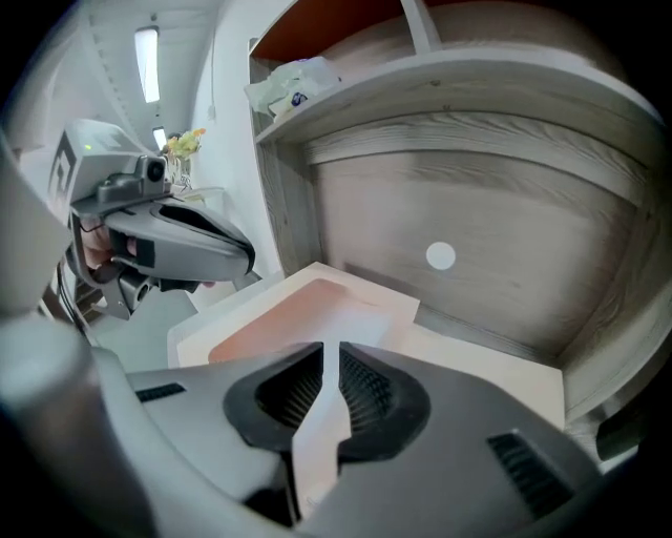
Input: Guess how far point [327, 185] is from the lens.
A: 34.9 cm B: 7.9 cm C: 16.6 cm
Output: A: 34.9 cm
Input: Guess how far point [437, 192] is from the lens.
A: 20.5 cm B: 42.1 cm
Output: A: 20.5 cm
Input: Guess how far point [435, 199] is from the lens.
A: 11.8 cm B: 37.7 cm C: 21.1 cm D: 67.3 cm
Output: C: 21.1 cm
